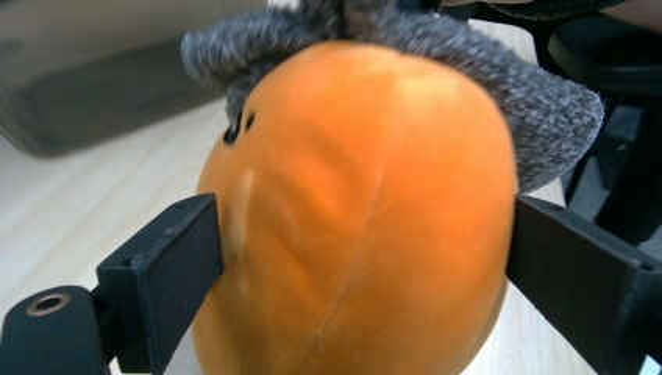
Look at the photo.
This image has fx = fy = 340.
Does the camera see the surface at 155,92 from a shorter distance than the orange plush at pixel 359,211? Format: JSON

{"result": false}

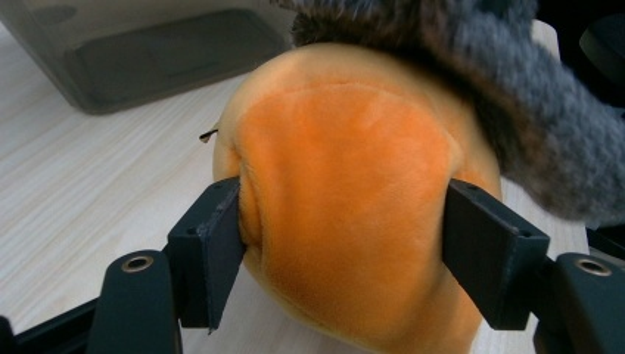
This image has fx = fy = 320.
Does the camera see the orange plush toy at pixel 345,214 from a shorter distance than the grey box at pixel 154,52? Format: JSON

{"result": true}

